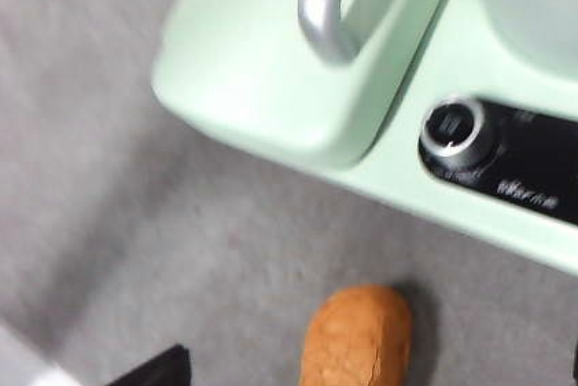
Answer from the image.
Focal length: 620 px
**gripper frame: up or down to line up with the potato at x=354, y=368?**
Down.

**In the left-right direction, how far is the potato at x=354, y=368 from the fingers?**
0.014m left.

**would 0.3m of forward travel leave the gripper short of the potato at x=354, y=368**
No.

